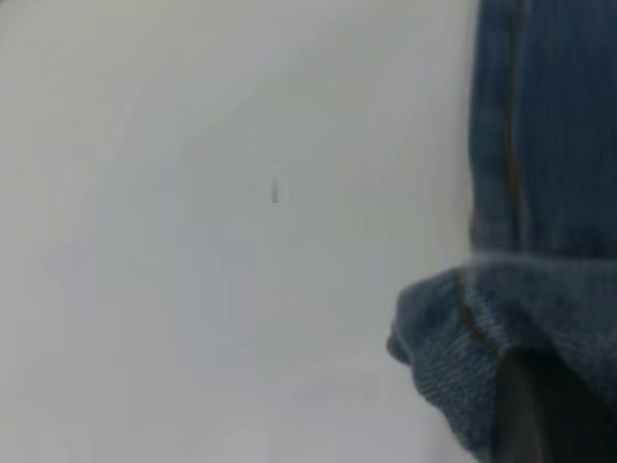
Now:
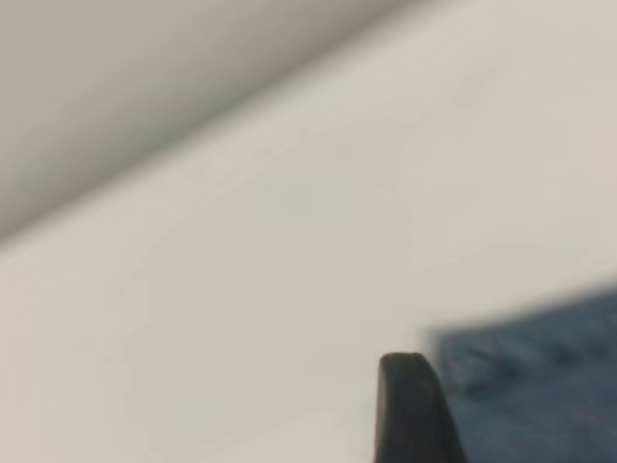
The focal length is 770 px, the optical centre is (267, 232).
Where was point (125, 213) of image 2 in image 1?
out of view
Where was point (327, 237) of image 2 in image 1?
out of view
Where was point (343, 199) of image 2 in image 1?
out of view
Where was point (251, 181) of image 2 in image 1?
out of view
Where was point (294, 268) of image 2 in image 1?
out of view
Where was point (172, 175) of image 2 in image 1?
out of view
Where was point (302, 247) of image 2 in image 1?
out of view
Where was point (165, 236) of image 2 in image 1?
out of view
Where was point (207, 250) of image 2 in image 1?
out of view
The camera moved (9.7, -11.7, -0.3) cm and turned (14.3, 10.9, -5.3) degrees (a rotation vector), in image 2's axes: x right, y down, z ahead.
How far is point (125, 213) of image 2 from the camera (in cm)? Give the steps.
In image 1: out of view, so can't triangulate
Estimated depth: about 48.3 cm
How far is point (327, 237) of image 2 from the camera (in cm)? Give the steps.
In image 1: out of view, so can't triangulate
Estimated depth: about 44.1 cm
